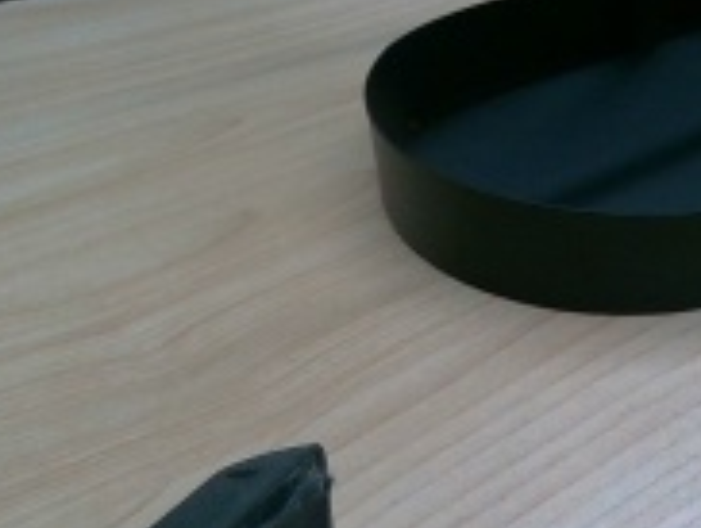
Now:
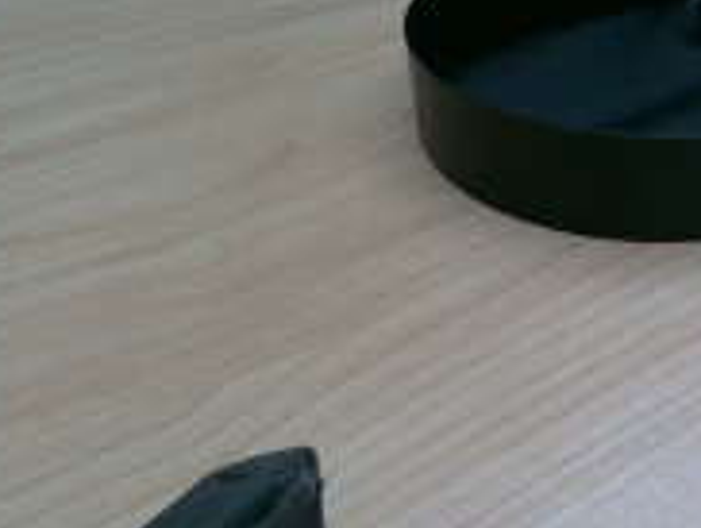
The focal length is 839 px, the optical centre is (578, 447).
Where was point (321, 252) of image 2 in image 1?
[278, 331]
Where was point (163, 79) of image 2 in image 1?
[120, 143]
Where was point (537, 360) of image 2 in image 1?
[502, 448]
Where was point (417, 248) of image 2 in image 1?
[379, 325]
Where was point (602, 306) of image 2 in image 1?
[570, 387]
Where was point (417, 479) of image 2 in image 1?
out of view
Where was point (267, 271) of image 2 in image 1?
[222, 353]
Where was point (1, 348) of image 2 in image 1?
out of view
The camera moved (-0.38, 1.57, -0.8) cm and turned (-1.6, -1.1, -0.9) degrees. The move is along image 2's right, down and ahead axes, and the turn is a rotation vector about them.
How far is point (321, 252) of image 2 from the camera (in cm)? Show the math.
Same point in image 1: (278, 331)
Lens distortion: small
Corrected for the turn = (278, 331) rotated by (1.6, 1.1, 0.9) degrees = (297, 303)
Shift in y = 303 - 252 = 51 px
Pixels from centre = 303 - 447 = -144 px
Depth = (focal length * move down - pixels from centre * move ahead) / shift = (839 * 1.57 - (-144) * (-0.8)) / 51 = (1317.23 - 115.2) / 51 = 1202.03 / 51 = 23.6 cm
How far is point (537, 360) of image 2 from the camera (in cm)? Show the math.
Same point in image 1: (502, 448)
Lens distortion: small
Corrected for the turn = (502, 448) rotated by (1.6, 1.1, 0.9) degrees = (518, 424)
Shift in y = 424 - 360 = 64 px
Pixels from centre = 424 - 447 = -23 px
Depth = (focal length * move down - pixels from centre * move ahead) / shift = (839 * 1.57 - (-23) * (-0.8)) / 64 = (1317.23 - 18.4) / 64 = 1298.83 / 64 = 20.3 cm
